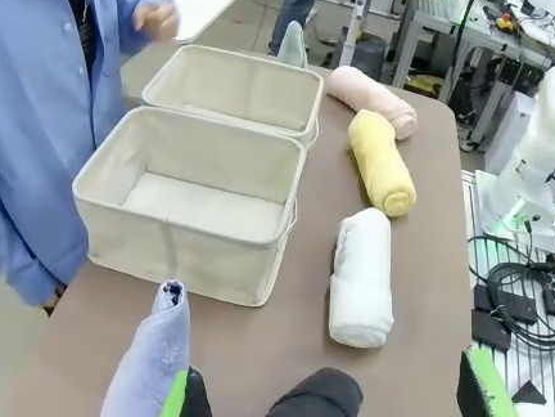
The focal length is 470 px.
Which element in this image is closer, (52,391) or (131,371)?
(131,371)

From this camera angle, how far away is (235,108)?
3.070 ft

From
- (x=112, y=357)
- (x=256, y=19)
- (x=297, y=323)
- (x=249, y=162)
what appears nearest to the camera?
(x=112, y=357)

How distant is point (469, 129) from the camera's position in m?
2.71

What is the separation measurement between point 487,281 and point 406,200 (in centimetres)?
32.1

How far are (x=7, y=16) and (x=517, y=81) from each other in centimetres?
259.5

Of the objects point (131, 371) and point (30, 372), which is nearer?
point (131, 371)

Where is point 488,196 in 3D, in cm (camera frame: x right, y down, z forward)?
(53.3, -3.6, 109.4)

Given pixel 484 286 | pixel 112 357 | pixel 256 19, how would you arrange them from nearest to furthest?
pixel 112 357, pixel 484 286, pixel 256 19

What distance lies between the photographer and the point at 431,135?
1023 mm

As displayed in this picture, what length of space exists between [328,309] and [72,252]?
453mm

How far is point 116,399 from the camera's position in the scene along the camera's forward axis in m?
0.42

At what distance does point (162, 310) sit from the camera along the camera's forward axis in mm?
411

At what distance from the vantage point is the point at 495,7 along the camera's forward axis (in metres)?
2.60

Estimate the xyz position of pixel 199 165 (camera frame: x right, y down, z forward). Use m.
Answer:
(-0.130, -0.073, 0.770)

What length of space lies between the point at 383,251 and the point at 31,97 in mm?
553

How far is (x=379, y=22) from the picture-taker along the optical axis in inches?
152.41

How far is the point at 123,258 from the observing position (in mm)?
630

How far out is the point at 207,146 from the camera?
736mm

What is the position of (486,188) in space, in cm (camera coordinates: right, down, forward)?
(54.9, -5.8, 114.3)

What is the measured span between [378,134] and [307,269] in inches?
12.28

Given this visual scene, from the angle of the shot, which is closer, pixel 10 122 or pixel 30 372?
pixel 30 372

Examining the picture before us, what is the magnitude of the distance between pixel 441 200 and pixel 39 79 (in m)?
0.73
